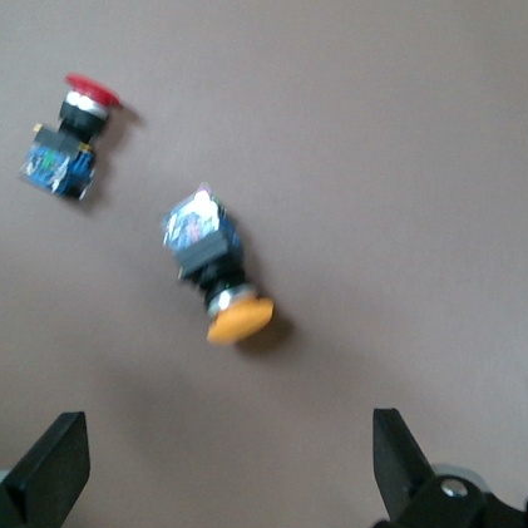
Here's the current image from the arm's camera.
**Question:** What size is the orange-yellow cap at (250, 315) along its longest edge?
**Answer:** 3.9 cm end to end.

